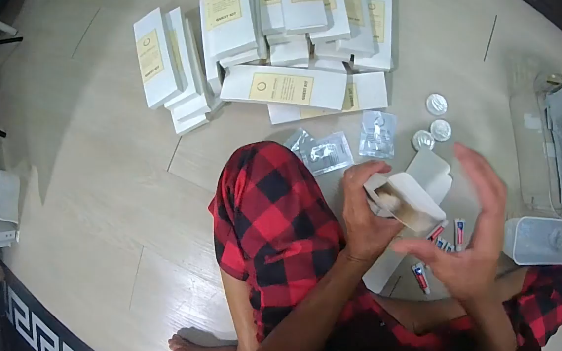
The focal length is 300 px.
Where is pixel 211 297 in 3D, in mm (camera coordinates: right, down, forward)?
(-133, 217, 513)

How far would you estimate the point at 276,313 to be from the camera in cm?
37.1

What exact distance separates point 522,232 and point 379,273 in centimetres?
28.2

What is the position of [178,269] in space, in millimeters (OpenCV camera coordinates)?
(-198, 167, 527)

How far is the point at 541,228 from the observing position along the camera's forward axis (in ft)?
1.366

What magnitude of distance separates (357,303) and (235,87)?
388 millimetres

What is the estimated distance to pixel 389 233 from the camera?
0.327 m

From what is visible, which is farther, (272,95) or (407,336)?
(272,95)

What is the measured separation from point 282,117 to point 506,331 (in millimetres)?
438

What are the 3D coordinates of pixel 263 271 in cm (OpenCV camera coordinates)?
(-2.4, 12.3, 37.6)

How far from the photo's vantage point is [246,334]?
43.2 cm

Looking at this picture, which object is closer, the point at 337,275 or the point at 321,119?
the point at 337,275

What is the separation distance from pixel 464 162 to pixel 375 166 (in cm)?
12.2

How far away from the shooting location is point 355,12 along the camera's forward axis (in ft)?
1.463

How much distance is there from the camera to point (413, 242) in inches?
8.54

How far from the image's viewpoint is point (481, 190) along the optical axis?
18.2cm

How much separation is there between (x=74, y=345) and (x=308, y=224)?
27.20 inches

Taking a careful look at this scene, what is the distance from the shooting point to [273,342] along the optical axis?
332mm

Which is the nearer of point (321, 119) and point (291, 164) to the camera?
point (291, 164)

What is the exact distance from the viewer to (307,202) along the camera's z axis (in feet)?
1.362

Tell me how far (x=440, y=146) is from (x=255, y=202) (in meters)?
0.324
